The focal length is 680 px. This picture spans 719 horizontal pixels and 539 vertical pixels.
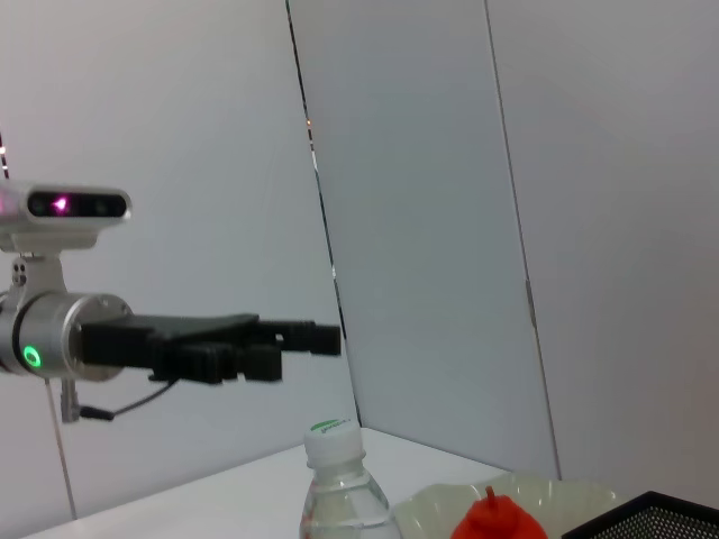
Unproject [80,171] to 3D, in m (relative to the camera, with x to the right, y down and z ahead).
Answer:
(-0.352, -0.123, 0.842)

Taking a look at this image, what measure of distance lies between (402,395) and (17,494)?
480 millimetres

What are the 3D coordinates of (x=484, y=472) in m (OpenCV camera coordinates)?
(0.130, 0.222, 0.756)

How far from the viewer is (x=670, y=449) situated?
1.863 feet

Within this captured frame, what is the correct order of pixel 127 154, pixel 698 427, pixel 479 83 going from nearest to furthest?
pixel 698 427
pixel 479 83
pixel 127 154

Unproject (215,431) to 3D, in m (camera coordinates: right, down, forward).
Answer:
(-0.205, 0.216, 0.921)

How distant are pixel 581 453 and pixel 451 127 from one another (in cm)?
35.2

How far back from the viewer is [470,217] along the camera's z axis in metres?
0.723

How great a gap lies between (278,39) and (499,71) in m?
0.429

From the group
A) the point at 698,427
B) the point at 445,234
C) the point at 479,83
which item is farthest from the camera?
the point at 445,234

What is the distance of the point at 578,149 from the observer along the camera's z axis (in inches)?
23.06

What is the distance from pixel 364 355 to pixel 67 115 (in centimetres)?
49.5

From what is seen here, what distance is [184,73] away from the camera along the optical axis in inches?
35.58

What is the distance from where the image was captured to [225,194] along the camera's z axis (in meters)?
0.928

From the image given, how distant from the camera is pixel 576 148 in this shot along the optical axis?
0.587 meters

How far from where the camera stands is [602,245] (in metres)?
0.583

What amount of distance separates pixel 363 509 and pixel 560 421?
350 millimetres

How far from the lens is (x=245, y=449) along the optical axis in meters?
0.941

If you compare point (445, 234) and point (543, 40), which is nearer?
point (543, 40)

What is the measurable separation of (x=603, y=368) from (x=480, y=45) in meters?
0.326

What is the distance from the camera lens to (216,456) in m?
0.922

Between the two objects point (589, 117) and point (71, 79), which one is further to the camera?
point (71, 79)
